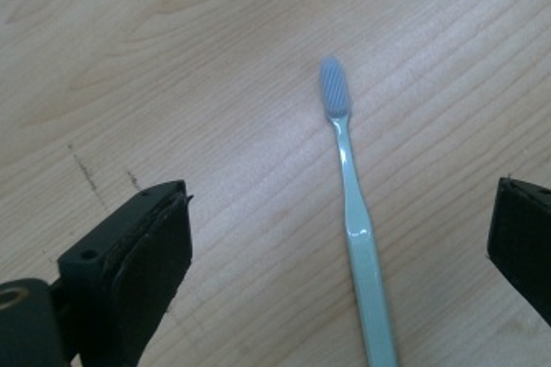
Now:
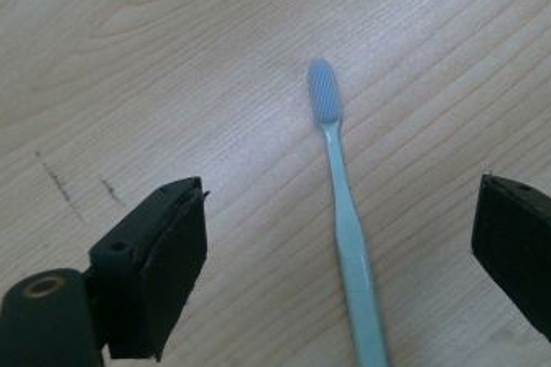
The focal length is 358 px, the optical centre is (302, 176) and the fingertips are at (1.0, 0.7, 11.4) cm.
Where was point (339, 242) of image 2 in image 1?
[348, 232]
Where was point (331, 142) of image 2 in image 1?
[341, 135]
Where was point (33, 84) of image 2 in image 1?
[71, 84]
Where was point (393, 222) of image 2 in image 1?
[401, 212]
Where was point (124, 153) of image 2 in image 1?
[148, 146]
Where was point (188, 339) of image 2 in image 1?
[200, 326]
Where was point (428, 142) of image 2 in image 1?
[433, 136]
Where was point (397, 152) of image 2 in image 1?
[404, 144]
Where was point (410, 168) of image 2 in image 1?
[417, 160]
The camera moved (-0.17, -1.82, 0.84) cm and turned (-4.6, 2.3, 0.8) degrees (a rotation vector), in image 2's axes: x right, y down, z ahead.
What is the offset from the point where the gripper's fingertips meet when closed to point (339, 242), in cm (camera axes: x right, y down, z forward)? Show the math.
Match in image 1: (348, 232)
Lens distortion: small
With the camera's turn undone = (348, 232) rotated by (4.6, -2.3, -0.8) degrees = (334, 202)
Shift in y = 202 - 242 = -40 px
Pixels from centre = 202 - 176 = 26 px
Depth = (focal length × move down - pixels from centre × move ahead) / shift = (358 × (-1.82) - 26 × 0.84) / (-40) = (-651.56 - 21.84) / (-40) = -673.4 / (-40) = 16.8 cm
Right of the camera = (x - centre x) × depth / focal length = (339 - 302) × 16.8 / 358 = 1.7 cm
Down from the camera = (y - centre y) × depth / focal length = (242 - 176) × 16.8 / 358 = 3.1 cm
Offset = (right, down, depth) - fingertips = (1.7, 3.1, 16.8) - (1.0, 0.7, 11.4) = (0.7, 2.4, 5.4) cm
Between the fingers? no
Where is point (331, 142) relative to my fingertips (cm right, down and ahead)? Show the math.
Match in image 1: (341, 135)
Lens distortion: small
With the camera's turn undone = (341, 135) rotated by (4.6, -2.3, -0.8) degrees = (326, 105)
Shift in y = 105 - 142 = -37 px
Pixels from centre = 105 - 176 = -71 px
Depth = (focal length × move down - pixels from centre × move ahead) / shift = (358 × (-1.82) - (-71) × 0.84) / (-37) = (-651.56 - (-59.64)) / (-37) = -591.92 / (-37) = 16.0 cm
Right of the camera = (x - centre x) × depth / focal length = (331 - 302) × 16.0 / 358 = 1.3 cm
Down from the camera = (y - centre y) × depth / focal length = (142 - 176) × 16.0 / 358 = -1.5 cm
Offset = (right, down, depth) - fingertips = (1.3, -1.5, 16.0) - (1.0, 0.7, 11.4) = (0.3, -2.2, 4.6) cm
Between the fingers? no
